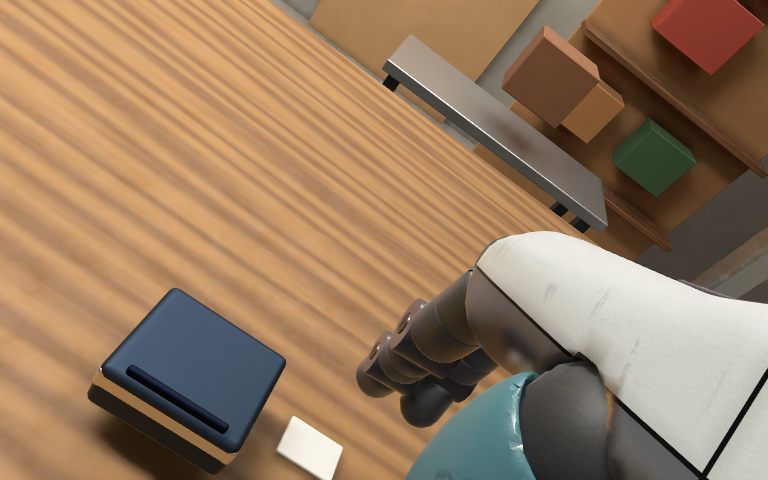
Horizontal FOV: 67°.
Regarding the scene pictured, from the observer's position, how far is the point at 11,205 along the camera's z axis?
640mm

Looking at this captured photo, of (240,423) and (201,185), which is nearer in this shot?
(240,423)

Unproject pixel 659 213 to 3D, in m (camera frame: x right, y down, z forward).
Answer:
(1.324, -0.127, 2.787)

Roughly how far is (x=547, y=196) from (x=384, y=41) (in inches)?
55.54

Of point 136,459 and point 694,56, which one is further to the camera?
point 694,56

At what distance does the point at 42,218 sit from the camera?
650 mm

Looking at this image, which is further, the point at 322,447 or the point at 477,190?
the point at 477,190

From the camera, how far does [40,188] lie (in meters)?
0.68

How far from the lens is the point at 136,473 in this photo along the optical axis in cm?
53.1

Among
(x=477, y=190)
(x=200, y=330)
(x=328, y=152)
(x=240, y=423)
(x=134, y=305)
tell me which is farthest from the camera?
(x=477, y=190)

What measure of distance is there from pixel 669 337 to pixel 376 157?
109.3cm

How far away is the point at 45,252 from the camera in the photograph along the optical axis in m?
0.62

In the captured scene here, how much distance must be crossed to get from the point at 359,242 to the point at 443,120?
112.31 inches

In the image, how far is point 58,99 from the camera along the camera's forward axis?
2.571 feet

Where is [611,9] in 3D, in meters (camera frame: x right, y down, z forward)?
(0.933, -0.946, 2.379)

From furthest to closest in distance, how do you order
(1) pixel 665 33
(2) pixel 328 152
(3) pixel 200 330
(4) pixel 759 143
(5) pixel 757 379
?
(4) pixel 759 143 → (1) pixel 665 33 → (2) pixel 328 152 → (3) pixel 200 330 → (5) pixel 757 379

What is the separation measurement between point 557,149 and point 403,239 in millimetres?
1312

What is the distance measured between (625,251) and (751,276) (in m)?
1.22

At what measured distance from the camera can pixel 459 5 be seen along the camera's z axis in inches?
129.28

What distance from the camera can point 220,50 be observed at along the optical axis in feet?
3.61

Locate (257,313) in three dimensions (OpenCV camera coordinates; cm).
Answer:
(-16.0, 9.3, 73.2)

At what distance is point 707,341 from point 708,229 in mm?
4132

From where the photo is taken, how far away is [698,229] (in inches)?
145.69
